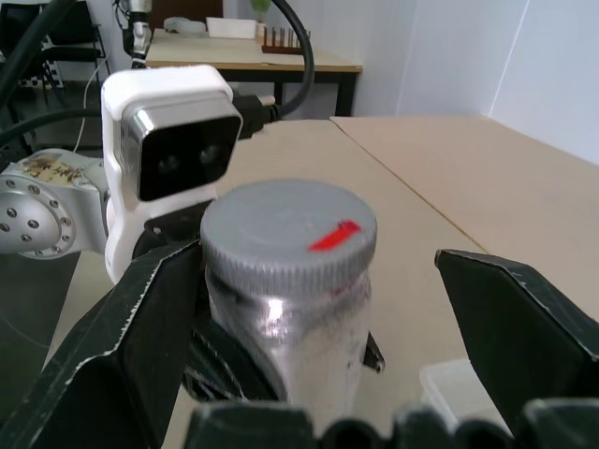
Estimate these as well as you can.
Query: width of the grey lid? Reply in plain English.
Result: It measures about 0.043 meters.
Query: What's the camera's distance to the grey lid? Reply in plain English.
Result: Looks like 0.090 meters.
